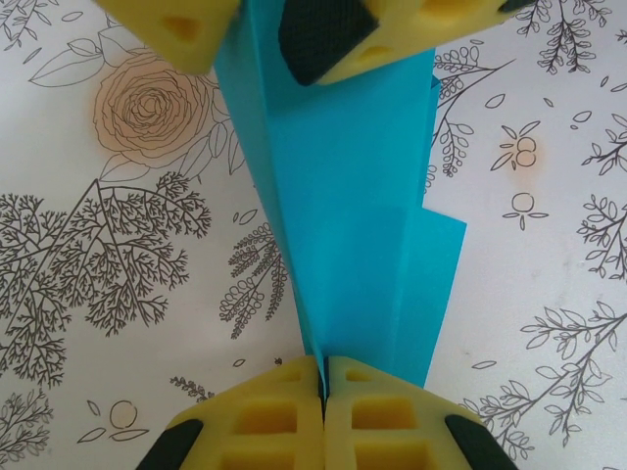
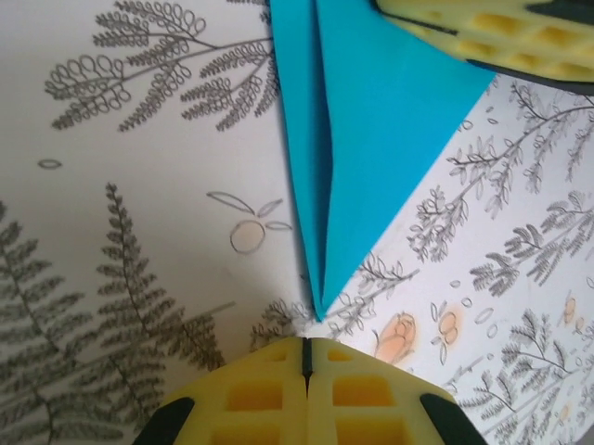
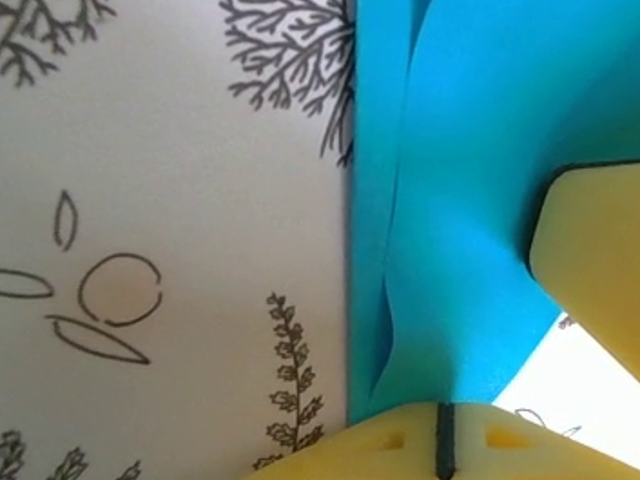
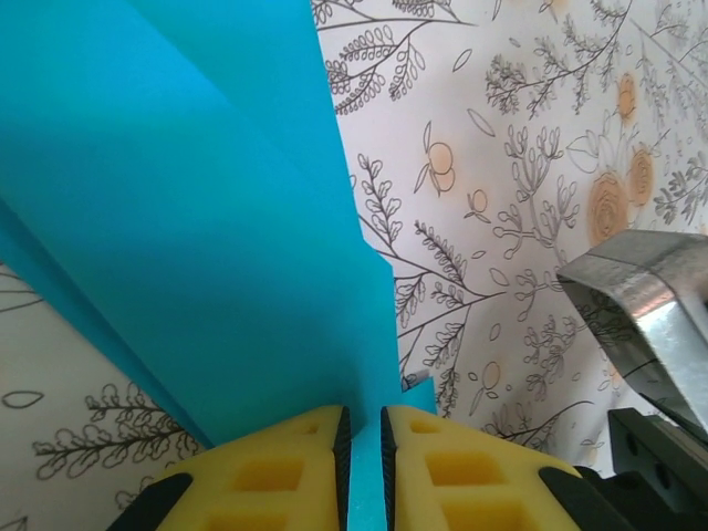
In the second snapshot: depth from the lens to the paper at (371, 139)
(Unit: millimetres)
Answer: About 96 mm
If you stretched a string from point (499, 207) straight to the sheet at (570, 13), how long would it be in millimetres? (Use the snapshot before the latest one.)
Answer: About 26 mm
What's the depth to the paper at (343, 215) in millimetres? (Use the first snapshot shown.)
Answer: About 93 mm
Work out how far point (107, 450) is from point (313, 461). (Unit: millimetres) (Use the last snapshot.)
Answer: About 35 mm
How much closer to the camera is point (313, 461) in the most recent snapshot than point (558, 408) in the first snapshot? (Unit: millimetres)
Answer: 24 mm
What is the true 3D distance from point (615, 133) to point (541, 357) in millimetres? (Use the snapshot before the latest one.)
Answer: About 35 mm
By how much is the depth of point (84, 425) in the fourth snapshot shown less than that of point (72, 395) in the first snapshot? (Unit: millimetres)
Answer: 33 mm
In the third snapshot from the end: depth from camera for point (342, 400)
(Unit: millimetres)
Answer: About 72 mm
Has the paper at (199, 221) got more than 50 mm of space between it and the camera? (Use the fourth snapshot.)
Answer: Yes
